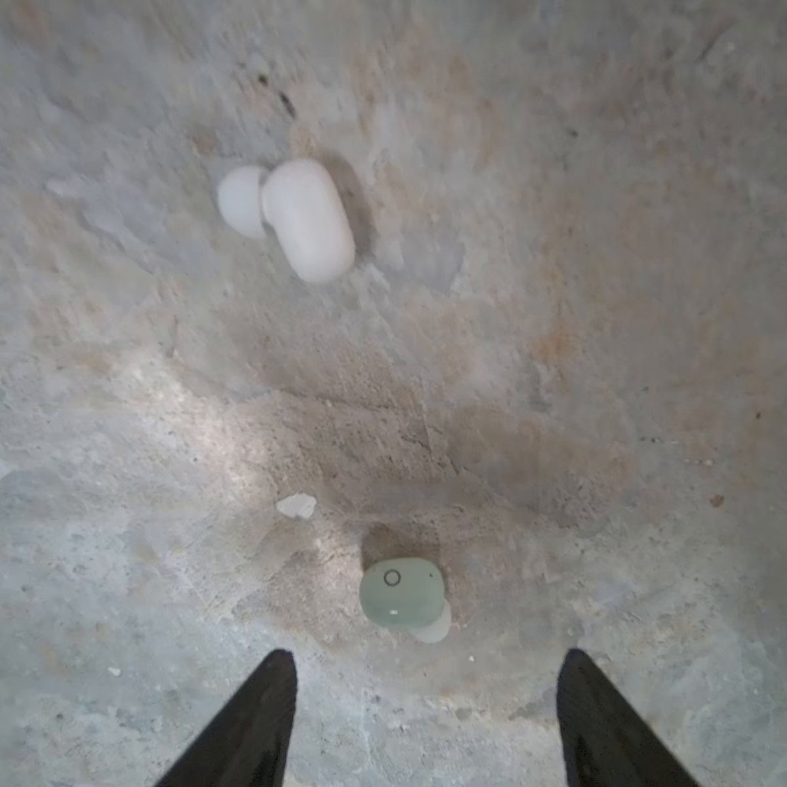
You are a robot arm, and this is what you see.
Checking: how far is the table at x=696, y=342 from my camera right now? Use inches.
4.5 inches
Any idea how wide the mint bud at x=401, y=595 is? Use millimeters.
24 millimeters
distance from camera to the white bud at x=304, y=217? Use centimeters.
8.7 centimeters
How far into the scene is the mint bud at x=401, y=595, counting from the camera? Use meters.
0.118 meters
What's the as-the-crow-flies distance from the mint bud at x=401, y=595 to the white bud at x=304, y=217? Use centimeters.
8.8 centimeters
